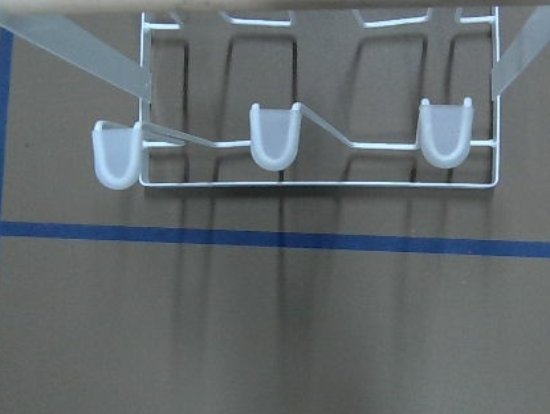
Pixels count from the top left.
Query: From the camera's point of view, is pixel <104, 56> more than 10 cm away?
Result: yes
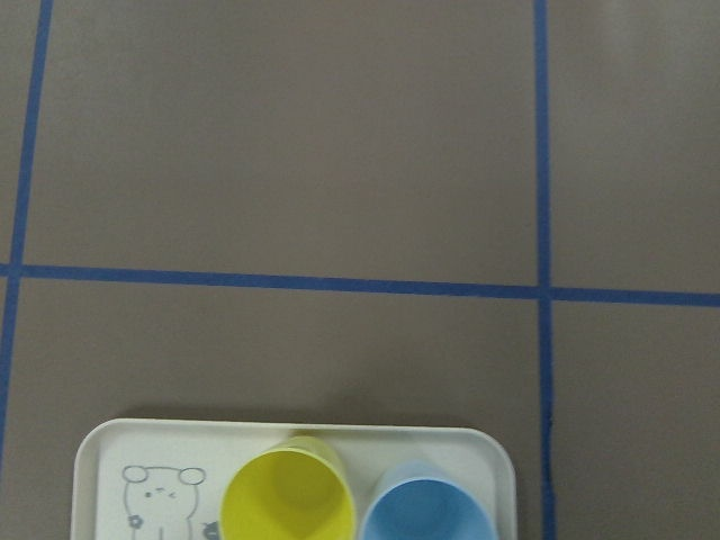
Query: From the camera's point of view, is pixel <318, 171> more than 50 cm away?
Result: no
